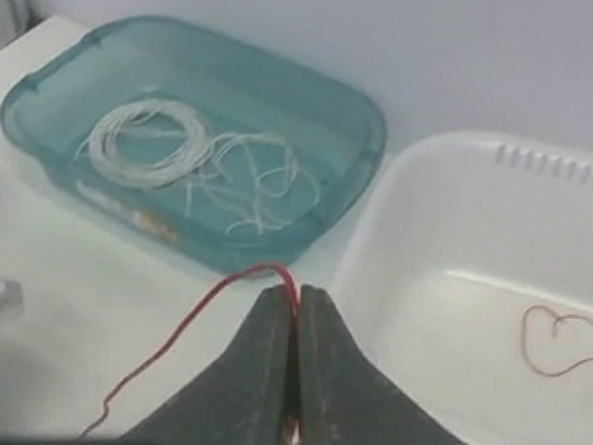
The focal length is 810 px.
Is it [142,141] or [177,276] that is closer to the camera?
[177,276]

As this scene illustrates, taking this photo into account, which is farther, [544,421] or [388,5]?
[388,5]

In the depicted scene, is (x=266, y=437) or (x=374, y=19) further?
(x=374, y=19)

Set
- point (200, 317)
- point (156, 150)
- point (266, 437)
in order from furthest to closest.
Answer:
point (156, 150)
point (200, 317)
point (266, 437)

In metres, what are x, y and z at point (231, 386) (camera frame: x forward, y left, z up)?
(0.097, 0.008, -0.020)

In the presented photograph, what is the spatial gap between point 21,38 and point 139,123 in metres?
0.243

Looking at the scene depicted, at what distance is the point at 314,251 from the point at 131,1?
40.0cm

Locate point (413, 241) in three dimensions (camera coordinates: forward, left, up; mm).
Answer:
(711, -103, -16)

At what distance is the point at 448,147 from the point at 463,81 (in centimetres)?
11.9

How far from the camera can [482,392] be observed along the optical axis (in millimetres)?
677

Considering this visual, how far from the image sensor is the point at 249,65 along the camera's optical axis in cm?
88.0

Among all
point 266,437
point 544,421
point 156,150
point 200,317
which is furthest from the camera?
point 156,150

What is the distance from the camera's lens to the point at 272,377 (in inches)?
4.00

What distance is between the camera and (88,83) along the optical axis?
2.926 ft

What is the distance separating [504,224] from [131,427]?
0.364m

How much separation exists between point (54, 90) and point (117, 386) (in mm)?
347

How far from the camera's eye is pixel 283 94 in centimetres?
87.4

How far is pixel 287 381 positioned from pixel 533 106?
687mm

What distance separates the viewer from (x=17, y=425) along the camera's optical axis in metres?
0.654

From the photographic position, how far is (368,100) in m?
0.820

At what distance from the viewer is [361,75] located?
0.833m

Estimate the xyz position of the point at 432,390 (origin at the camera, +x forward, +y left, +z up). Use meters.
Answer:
(0.678, -0.114, -0.141)

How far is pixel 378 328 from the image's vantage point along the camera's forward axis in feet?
2.305
